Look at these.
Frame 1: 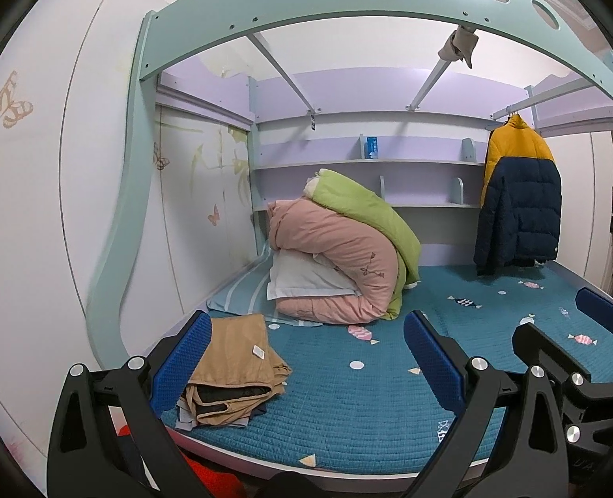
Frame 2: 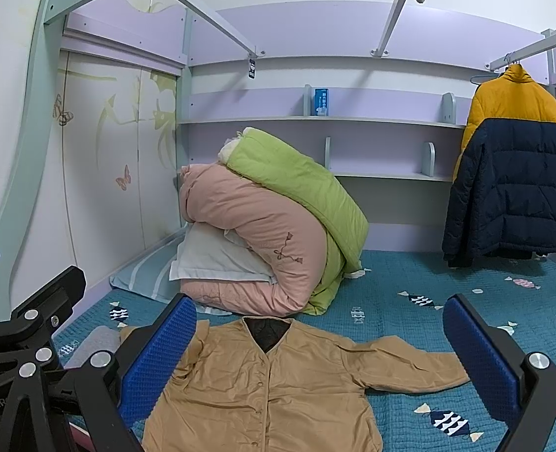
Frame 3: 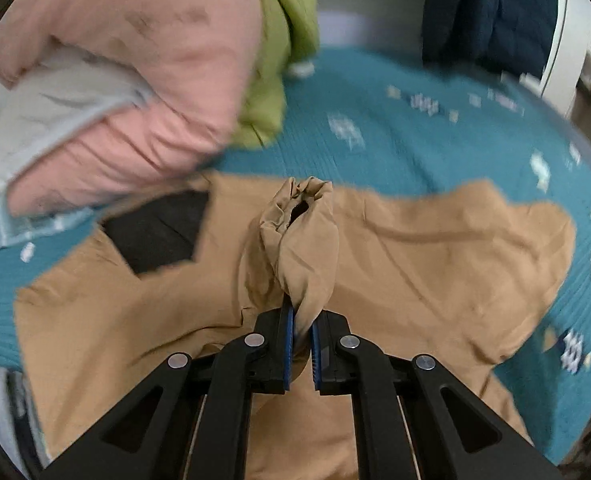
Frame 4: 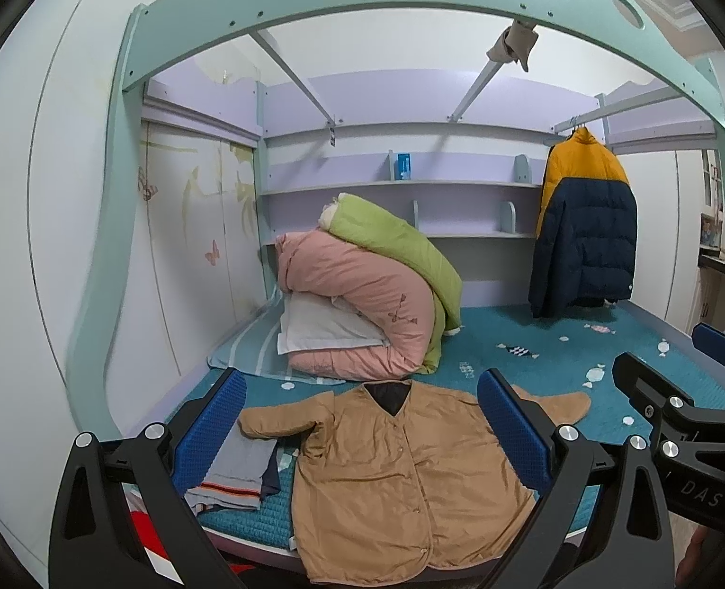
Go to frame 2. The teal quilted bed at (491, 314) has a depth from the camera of 82 cm.
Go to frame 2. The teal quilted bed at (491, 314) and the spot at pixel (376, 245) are 71 cm apart.
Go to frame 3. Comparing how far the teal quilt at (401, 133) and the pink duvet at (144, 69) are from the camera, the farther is the teal quilt.
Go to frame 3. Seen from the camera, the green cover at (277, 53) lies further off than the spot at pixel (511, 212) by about 11 cm.
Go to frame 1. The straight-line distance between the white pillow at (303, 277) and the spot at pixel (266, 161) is 85 cm.
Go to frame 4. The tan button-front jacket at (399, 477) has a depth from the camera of 51 cm.
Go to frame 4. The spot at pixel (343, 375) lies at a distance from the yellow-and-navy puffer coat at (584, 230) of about 113 cm.
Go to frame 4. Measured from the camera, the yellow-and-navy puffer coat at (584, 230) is 95 cm away.
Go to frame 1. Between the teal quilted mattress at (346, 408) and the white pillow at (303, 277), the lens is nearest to the teal quilted mattress.
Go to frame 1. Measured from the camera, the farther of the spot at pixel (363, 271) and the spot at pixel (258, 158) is the spot at pixel (258, 158).
